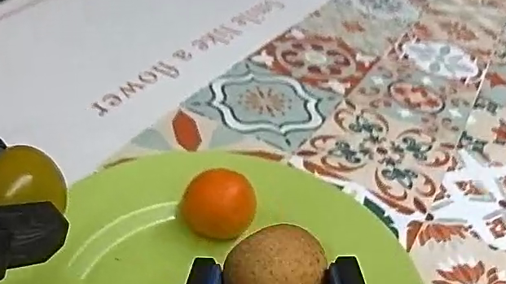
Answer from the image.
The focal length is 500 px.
Question: If the green plate at (129, 250) were slid sideways to the farther side edge of the photo, which edge would it reach, right or left?
Answer: right

Question: Would pulling the green plate at (129, 250) to the left bring it closer to the centre of the photo?
Answer: no

Question: Suppose someone insists the tan round fruit at (274, 275) is not farther from the camera than the orange tomato at (219, 202). Are they wrong or right?
Answer: right

Question: If the orange tomato at (219, 202) and the tan round fruit at (274, 275) swapped places, would the orange tomato at (219, 202) look smaller to the camera afterward?
Answer: no

